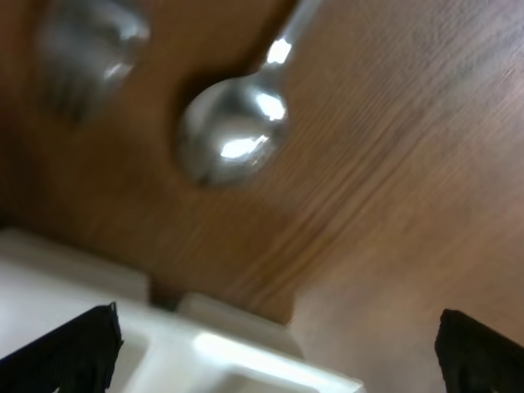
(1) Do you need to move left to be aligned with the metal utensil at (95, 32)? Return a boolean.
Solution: True
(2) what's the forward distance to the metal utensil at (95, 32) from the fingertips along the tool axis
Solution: The forward distance from the fingertips along the approach axis to the metal utensil at (95, 32) is 2.7 inches.
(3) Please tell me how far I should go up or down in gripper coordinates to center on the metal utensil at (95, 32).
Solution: The TCP, moving up or down in the gripper's frame to center on the metal utensil at (95, 32), needs to go 2.8 inches up.
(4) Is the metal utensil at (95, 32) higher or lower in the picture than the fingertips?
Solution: The metal utensil at (95, 32) is higher in the picture.
